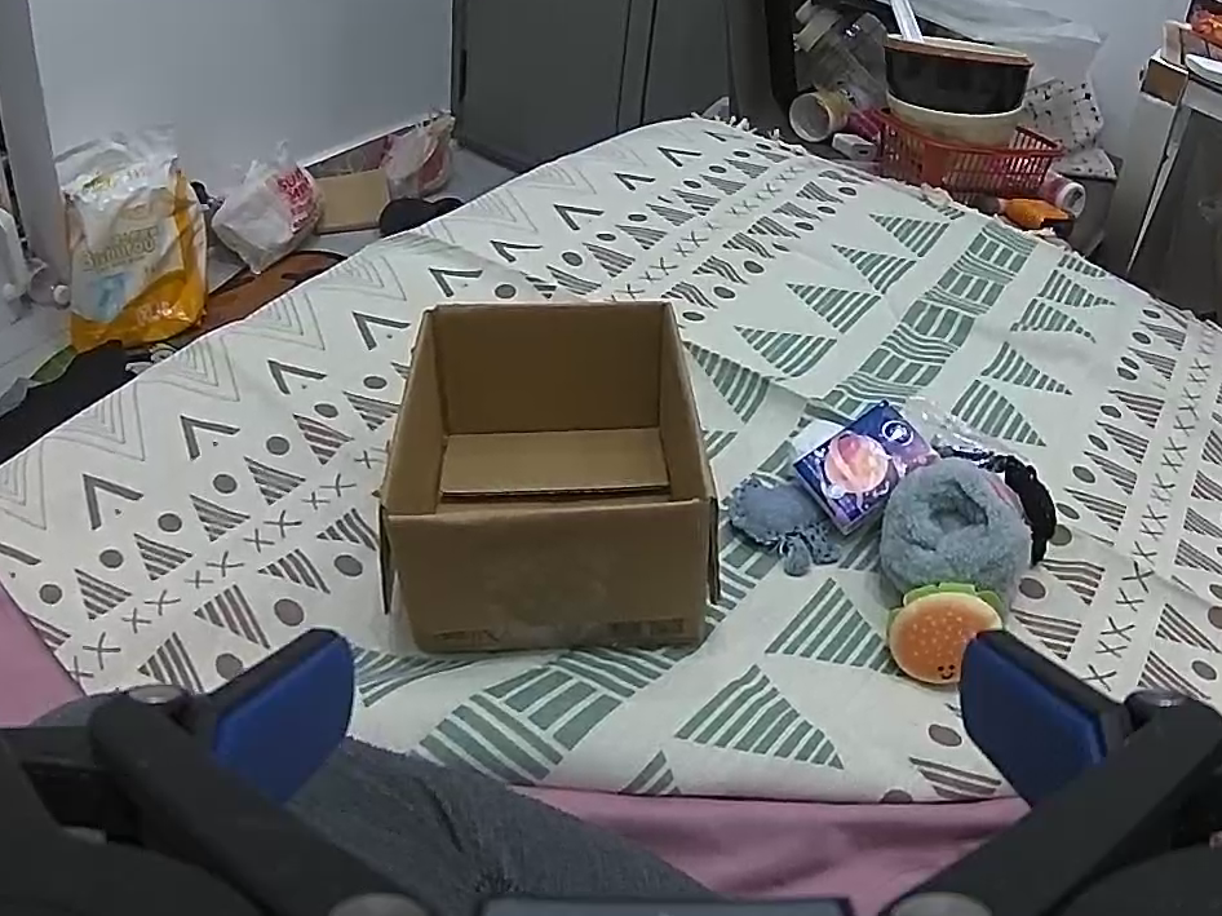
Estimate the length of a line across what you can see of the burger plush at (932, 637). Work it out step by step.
Physical size ~ 5.4 cm
Edges: (904, 675), (966, 592)
Size in pixels = sqrt((966 - 904)**2 + (675 - 592)**2) = 104 px
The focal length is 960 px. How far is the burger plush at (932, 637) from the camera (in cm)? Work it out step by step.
Distance from the camera = focal length * physical size / size in pixels = 960 * 5.4 / 104 = 49.8 cm
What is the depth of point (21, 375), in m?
1.30
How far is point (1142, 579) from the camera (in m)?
0.55
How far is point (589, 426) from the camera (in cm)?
64.3
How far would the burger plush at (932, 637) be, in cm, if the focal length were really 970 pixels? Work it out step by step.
Distance from the camera = focal length * physical size / size in pixels = 970 * 5.4 / 104 = 50.4 cm
